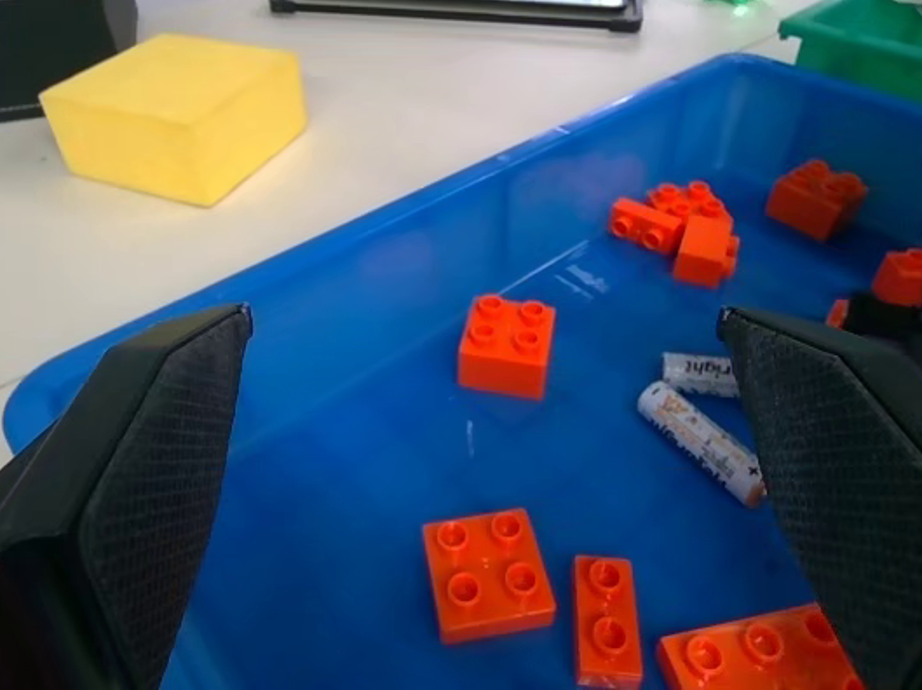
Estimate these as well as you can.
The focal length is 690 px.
[request] Give me the width of the orange brick near (490, 586), please. Give it in cm. No need to be exact. Spell it out.
[reply] Three centimetres.
[request] Quick one: depth of the battery near (734, 467)? Give it in cm. No need to be exact. Spell it out.
[reply] Twenty-one centimetres.
[request] Please tell me the depth of the orange brick near (490, 586) as seen from the camera. Give it in cm. No need to be exact. Spell it out.
[reply] Eighteen centimetres.
